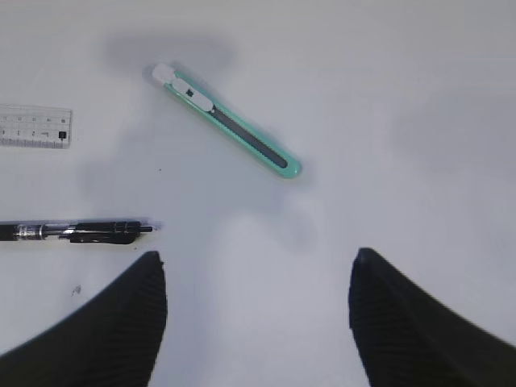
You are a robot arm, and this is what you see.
Still short of the pen @ [115, 233] after the jaws advance 13 in straight ahead?
no

Sighting down the gripper, is the pen @ [115, 233] within 2 in of that line?
no

How far do the fingertips need to slide left or right to match up with the green utility knife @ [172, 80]?
left 2.2 in

Tell me the sideways offset of the ruler relative to the end effector.
left 6.4 in

by how far is the green utility knife above or below the gripper axis in the wrist cam image
up 0.8 in

how far in front of the tool tip is the ruler, along the approach
around 7.4 in

Report the distance the green utility knife lies ahead of the fingertips along the gripper's heading.
around 7.5 in

